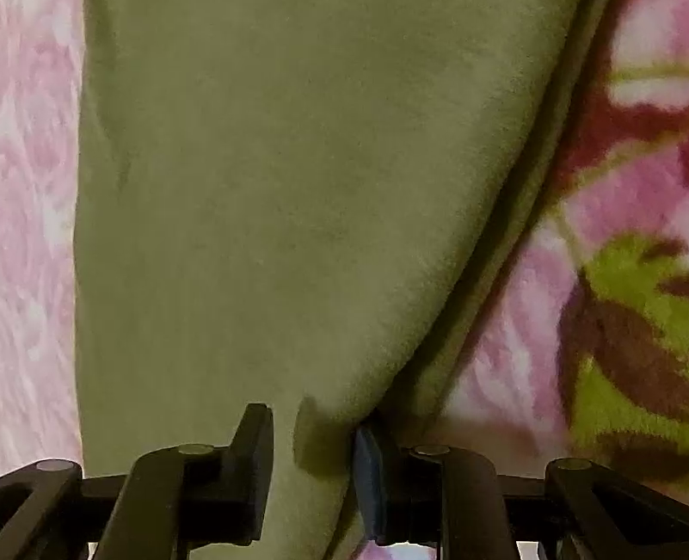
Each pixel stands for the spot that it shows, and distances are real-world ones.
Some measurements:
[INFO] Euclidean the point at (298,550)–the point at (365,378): 64 millimetres
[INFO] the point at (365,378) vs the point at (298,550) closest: the point at (365,378)
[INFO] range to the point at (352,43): 119 millimetres
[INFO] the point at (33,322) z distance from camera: 361 millimetres
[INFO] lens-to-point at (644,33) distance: 97 millimetres
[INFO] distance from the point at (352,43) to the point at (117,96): 98 millimetres
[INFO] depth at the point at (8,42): 332 millimetres
